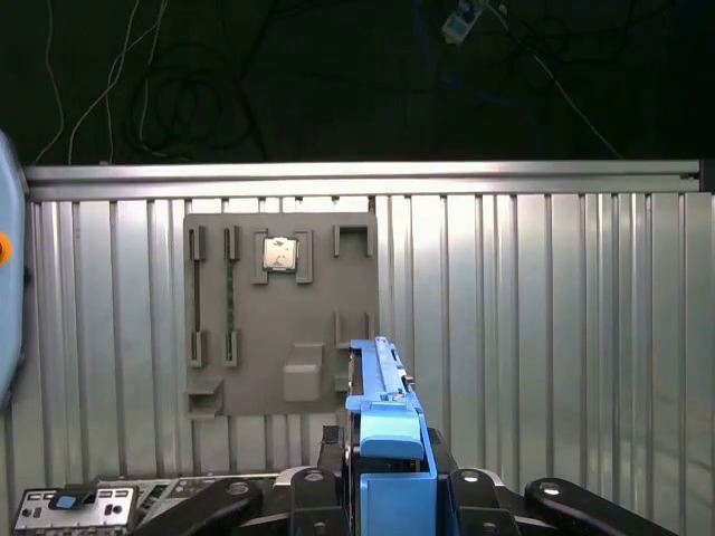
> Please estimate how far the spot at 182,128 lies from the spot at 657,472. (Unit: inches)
52.2 inches.
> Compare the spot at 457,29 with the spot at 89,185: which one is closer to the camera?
The spot at 89,185.
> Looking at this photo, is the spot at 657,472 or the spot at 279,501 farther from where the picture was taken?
The spot at 657,472.
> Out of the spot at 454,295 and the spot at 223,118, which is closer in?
The spot at 454,295.
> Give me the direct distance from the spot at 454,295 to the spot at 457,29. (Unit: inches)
44.3 inches.
